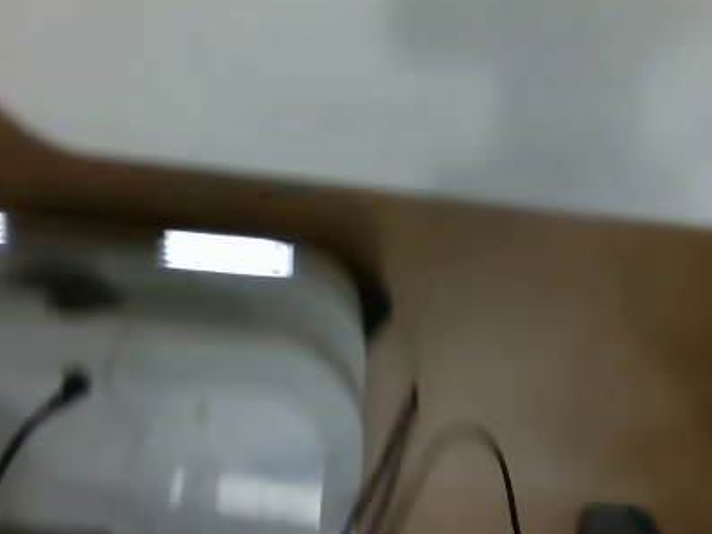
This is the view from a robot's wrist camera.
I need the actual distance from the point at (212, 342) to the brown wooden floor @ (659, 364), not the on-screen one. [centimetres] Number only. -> 55.6
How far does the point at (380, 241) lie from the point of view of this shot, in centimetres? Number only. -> 107.8
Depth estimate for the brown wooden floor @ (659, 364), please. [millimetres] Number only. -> 1114
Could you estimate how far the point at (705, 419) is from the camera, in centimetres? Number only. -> 113.0
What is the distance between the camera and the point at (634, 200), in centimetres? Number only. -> 39.3
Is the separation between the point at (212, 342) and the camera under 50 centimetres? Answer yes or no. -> no
